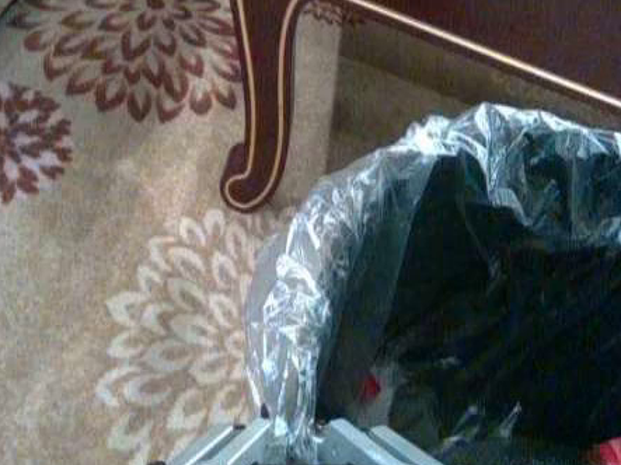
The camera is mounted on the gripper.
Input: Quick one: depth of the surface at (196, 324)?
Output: 24.8 inches.
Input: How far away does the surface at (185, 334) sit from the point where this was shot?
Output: 24.3 inches.
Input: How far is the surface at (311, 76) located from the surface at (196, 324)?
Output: 20.5 inches.
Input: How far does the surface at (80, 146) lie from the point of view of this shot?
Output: 28.6 inches.
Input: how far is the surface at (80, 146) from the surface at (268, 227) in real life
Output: 12.9 inches.
